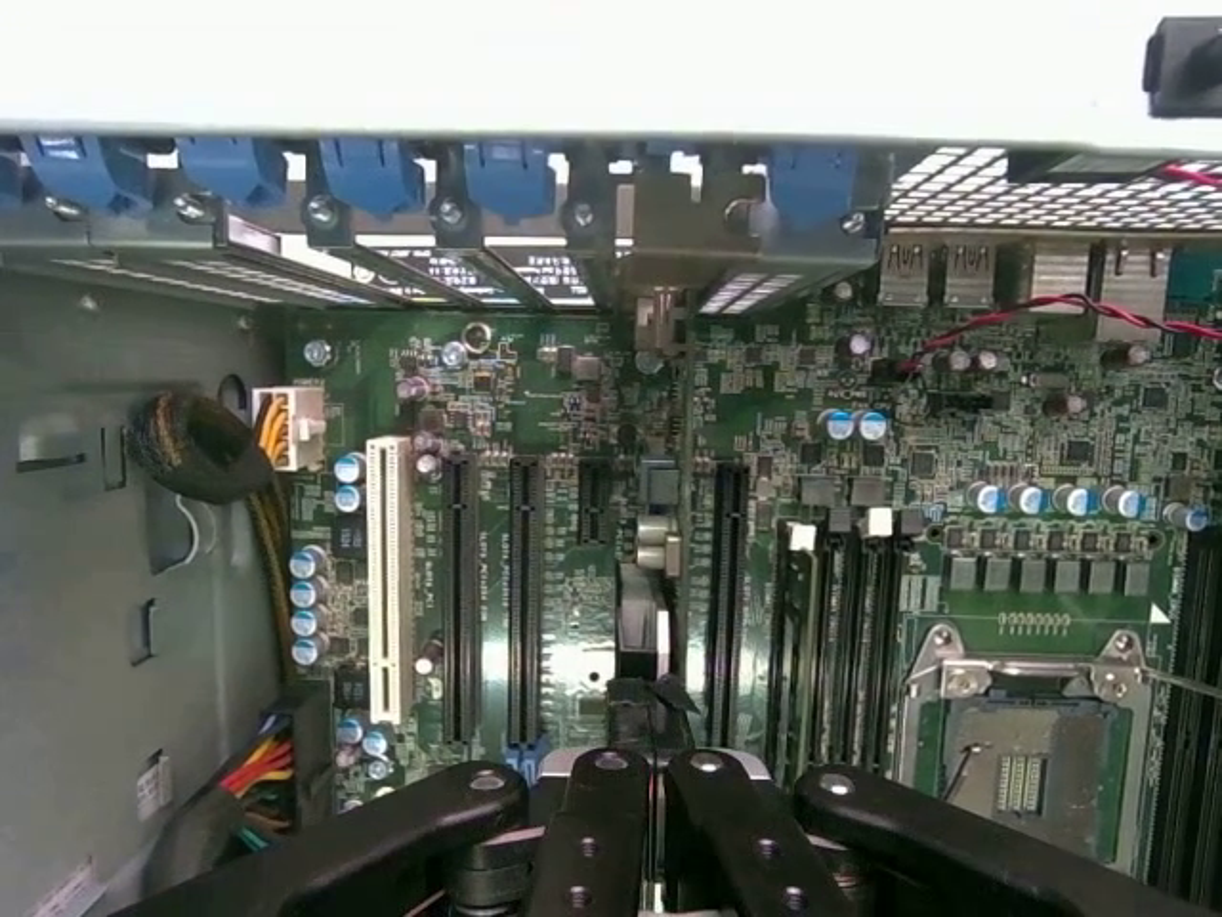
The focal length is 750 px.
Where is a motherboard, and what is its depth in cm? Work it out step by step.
Position in the image: (905, 558)
Edge pixels: (293, 517), (1208, 592)
Size in pixels = sqrt((1208 - 293)**2 + (592 - 517)**2) = 918 px
Actual size ~ 28.0 cm
Depth = focal length * actual size / size in pixels = 750 * 28.0 / 918 = 22.9 cm
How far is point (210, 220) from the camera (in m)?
0.12
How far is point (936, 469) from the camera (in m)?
0.23
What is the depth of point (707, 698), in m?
0.23
